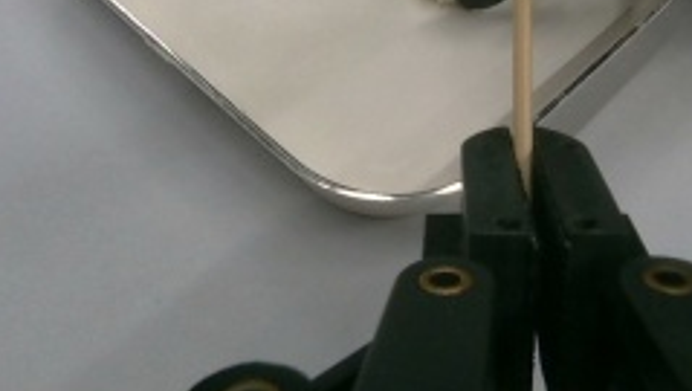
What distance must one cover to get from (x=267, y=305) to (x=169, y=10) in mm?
94

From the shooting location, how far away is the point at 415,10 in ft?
0.625

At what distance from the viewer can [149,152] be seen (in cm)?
16.0

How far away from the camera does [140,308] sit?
139 mm

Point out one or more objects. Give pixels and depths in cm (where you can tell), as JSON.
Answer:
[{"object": "thin wooden skewer", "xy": [516, 44]}, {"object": "white metal tray", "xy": [290, 47], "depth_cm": 17.9}]

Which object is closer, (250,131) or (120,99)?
(250,131)

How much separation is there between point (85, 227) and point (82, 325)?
23 millimetres

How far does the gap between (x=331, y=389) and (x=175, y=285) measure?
84mm

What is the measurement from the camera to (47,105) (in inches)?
6.58

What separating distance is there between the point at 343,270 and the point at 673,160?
0.321 ft

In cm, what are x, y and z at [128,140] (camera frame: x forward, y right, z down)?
(16.2, -5.2, -1.4)

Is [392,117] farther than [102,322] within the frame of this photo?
Yes

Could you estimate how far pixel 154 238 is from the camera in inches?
5.82

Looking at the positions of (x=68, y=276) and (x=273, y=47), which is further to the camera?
(x=273, y=47)

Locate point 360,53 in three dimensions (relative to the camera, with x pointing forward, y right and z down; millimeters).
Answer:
(179, 4, -41)

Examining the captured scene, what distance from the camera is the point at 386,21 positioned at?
18.7 cm

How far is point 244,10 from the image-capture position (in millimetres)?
187

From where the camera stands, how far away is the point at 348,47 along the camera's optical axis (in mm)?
181
